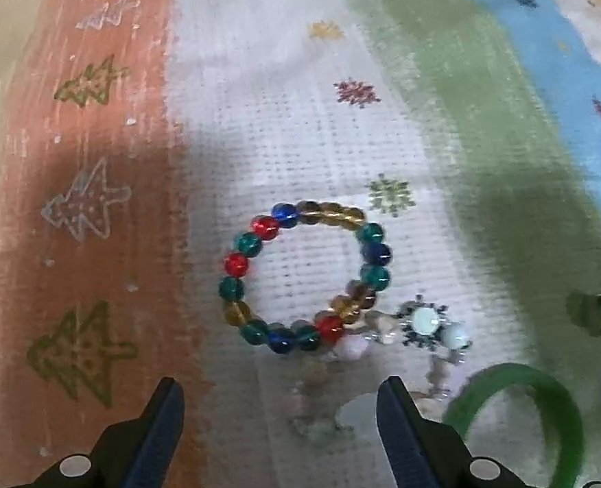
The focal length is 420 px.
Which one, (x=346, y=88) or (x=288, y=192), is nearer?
(x=288, y=192)

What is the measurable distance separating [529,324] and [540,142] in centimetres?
11.2

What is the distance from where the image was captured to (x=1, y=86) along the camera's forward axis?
18.6cm

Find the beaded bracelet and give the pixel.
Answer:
(305,277)

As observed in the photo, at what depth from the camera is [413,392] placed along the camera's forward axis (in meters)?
0.146

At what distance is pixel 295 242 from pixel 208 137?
0.207 feet

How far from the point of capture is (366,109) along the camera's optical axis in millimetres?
200

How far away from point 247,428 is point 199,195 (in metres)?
0.093

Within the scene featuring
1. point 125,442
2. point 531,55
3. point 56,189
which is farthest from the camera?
point 531,55

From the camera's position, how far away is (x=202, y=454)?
4.98 inches

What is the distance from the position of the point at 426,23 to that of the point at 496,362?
21.2cm

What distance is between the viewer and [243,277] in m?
0.157

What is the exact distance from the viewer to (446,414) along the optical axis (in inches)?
5.66

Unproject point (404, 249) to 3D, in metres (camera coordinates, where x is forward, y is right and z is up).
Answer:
(0.171, 0.043, -0.002)

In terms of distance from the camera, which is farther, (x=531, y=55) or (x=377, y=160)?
(x=531, y=55)

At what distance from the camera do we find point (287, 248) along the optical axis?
16.4cm

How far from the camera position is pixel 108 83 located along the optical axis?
0.189m

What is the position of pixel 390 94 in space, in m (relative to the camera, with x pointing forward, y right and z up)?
(0.207, 0.047, 0.078)
